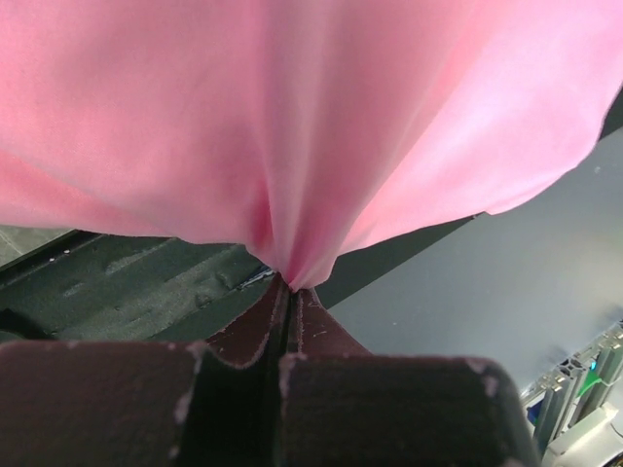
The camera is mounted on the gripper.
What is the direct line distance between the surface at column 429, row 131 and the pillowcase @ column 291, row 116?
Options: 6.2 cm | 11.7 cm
6.2 cm
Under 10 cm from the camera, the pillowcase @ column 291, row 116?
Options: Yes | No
No
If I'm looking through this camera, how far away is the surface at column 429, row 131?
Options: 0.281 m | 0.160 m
0.160 m
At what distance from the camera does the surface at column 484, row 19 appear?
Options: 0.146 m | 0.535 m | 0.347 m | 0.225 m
0.146 m
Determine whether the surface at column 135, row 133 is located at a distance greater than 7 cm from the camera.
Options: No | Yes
Yes
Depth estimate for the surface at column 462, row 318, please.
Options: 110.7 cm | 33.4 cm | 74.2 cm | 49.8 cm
33.4 cm
